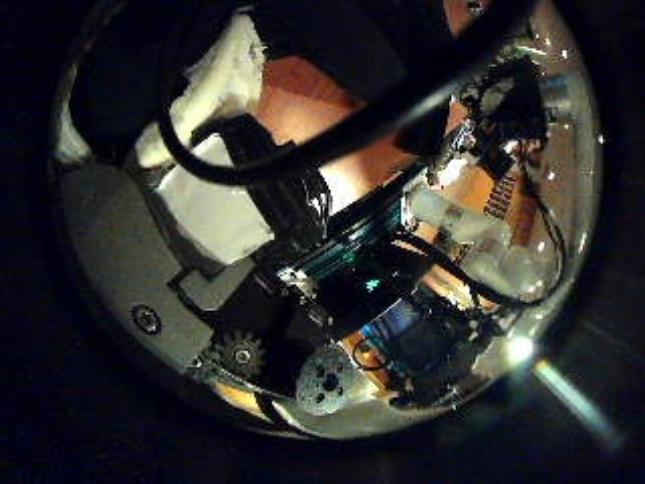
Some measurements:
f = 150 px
Can you estimate how far the surface at (450, 178) is from the surface at (325, 124)? In metres, please. Leave out the unit.
1.08

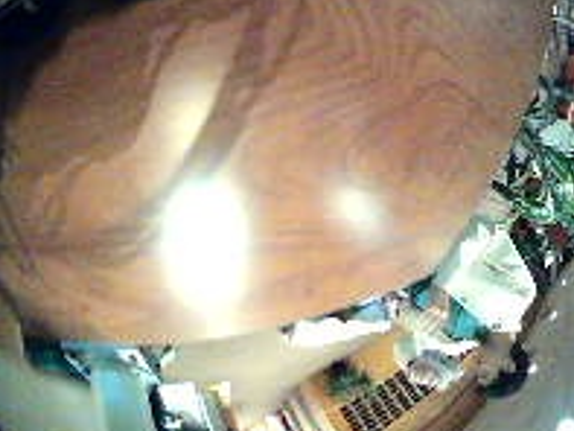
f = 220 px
Can you estimate how far the surface at (386, 353) is from the surface at (237, 184)? In metres, please. Leave out the unit.
5.24

